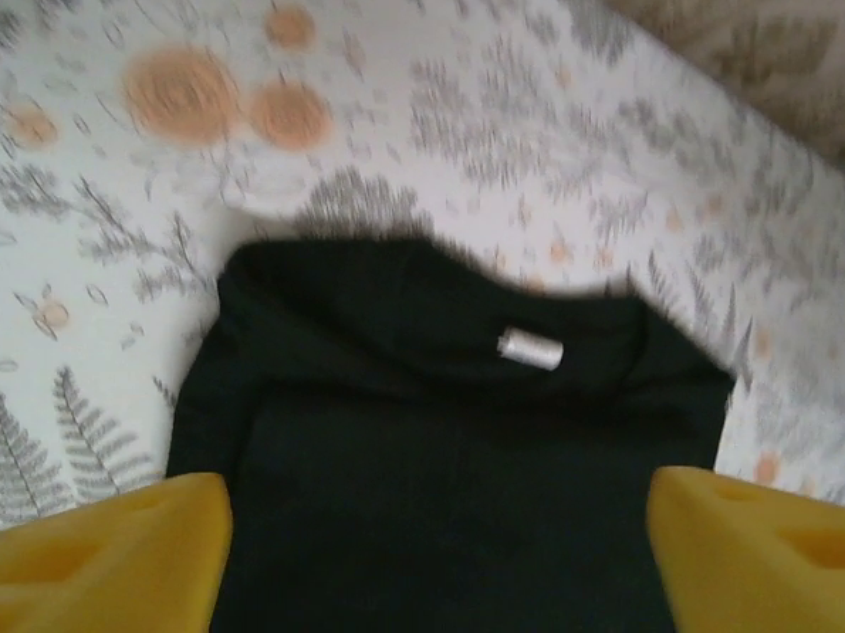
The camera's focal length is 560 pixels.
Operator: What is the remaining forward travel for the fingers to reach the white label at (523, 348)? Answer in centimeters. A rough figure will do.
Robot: 15 cm more.
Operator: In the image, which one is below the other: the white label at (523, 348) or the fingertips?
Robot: In the image, the fingertips are below the white label at (523, 348).
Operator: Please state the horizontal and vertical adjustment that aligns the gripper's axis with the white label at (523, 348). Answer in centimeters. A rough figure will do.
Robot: It's 4 cm right and 6 cm down.
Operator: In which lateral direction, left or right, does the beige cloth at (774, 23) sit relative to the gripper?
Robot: Pretty sure it's right.
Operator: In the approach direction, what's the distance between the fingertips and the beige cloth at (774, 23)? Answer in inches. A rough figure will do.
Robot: That'd be 12 in.
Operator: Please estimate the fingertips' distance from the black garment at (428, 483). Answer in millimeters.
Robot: The black garment at (428, 483) is 146 mm away.
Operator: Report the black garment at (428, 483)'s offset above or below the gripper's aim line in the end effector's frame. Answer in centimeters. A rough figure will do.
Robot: Shift 10 cm down.
